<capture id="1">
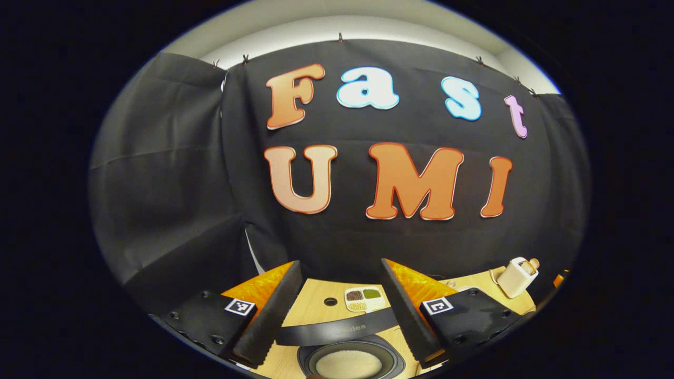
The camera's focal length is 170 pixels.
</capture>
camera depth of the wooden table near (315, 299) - 59.1 centimetres.
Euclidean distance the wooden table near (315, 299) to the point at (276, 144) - 79.1 centimetres.
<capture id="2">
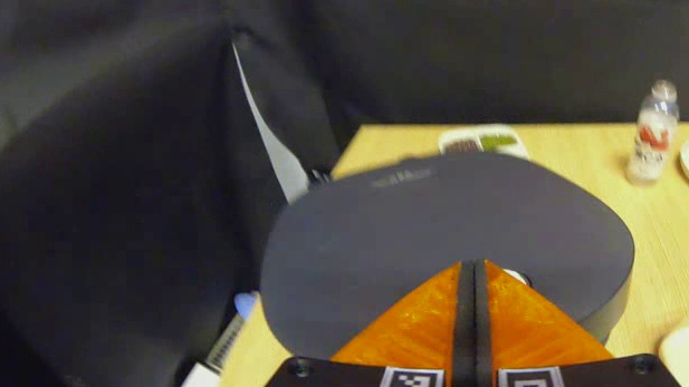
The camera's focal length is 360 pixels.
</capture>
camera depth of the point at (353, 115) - 94.9 centimetres.
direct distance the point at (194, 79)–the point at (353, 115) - 44.1 centimetres.
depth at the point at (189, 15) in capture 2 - 72.5 centimetres.
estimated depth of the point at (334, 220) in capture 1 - 68.7 centimetres.
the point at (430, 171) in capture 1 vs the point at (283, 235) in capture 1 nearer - The point at (430, 171) in capture 1.
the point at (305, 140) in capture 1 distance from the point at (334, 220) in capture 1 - 38.8 centimetres.
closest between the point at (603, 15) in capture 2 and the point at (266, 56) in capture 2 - The point at (603, 15) in capture 2.
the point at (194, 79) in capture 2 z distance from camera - 79.3 centimetres.
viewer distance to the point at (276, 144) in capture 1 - 66.8 centimetres.
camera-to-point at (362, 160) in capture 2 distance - 73.4 centimetres.
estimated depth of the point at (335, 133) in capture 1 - 59.7 centimetres.
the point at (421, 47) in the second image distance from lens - 68.2 centimetres.
